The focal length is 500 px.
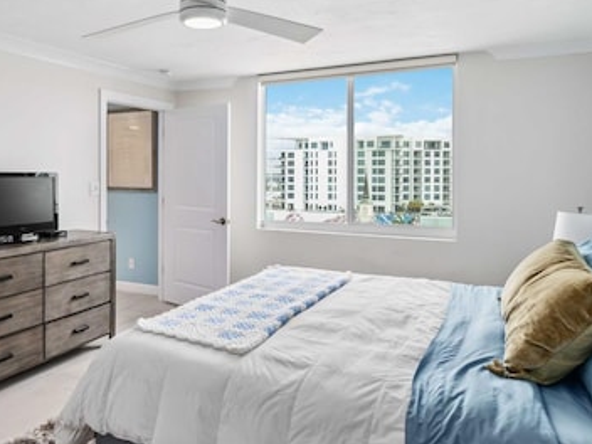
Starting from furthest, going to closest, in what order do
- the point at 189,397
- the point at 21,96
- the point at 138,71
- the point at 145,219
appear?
the point at 145,219
the point at 138,71
the point at 21,96
the point at 189,397

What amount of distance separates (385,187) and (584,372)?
3.05 m

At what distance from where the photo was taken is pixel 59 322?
3.41m

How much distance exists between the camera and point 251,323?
7.66ft

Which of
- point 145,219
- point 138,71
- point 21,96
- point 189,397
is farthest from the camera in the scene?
point 145,219

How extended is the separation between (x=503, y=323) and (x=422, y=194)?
92.9 inches

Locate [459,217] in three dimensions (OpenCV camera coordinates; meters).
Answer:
(1.33, -0.05, 4.43)

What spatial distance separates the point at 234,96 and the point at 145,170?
4.63 feet

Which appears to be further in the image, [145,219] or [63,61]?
[145,219]

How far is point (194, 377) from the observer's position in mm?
1941

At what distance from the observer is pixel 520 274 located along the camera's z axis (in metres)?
2.47

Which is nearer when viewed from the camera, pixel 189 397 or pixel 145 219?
pixel 189 397

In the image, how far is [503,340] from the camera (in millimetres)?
2251

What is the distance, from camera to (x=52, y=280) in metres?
3.31

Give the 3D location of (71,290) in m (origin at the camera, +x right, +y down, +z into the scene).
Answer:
(-1.63, 0.49, 3.48)

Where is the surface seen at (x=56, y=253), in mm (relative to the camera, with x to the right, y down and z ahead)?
(-1673, 220, 3321)

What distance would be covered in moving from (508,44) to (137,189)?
3.95 meters

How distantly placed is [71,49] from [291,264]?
9.22 feet

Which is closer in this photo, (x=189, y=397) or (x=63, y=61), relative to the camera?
(x=189, y=397)

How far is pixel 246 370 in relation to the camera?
1.93 m

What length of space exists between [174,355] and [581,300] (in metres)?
1.45

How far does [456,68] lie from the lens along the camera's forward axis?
14.3 ft

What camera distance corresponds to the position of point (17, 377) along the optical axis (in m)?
3.27
